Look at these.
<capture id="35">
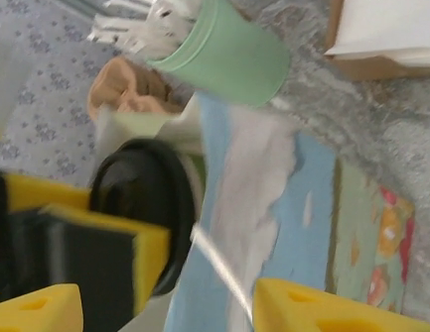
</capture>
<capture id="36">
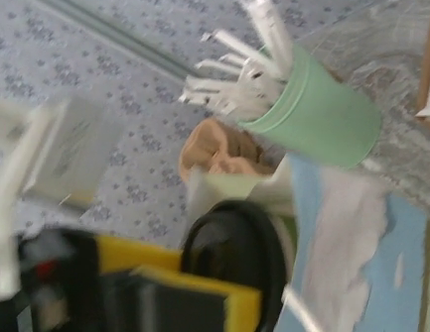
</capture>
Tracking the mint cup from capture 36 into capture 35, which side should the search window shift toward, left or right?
left

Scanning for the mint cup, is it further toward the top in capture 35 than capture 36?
yes

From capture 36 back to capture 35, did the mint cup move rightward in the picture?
no

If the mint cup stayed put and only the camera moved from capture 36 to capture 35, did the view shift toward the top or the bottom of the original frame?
the bottom

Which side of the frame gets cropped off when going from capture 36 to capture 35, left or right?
left

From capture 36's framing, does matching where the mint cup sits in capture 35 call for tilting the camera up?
no

